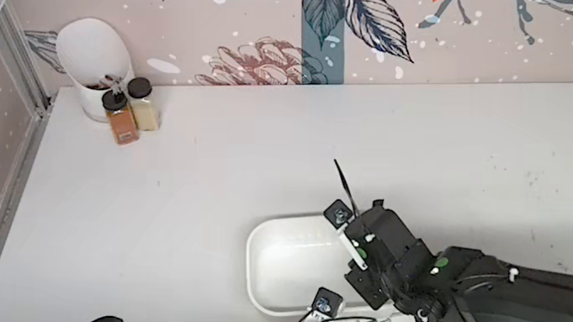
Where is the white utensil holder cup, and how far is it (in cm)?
(92, 53), 112.9 cm
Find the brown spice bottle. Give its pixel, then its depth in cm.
(124, 128), 112.9 cm
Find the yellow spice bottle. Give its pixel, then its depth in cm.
(142, 102), 112.1 cm
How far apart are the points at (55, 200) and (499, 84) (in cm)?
89.5
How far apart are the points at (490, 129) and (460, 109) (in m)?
0.070
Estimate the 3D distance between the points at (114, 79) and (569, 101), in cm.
90.3
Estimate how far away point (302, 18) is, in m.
1.168
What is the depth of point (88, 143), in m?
1.175
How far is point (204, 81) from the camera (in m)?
1.264
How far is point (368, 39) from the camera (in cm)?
120.8
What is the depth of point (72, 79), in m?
1.103
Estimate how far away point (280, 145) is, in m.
1.156
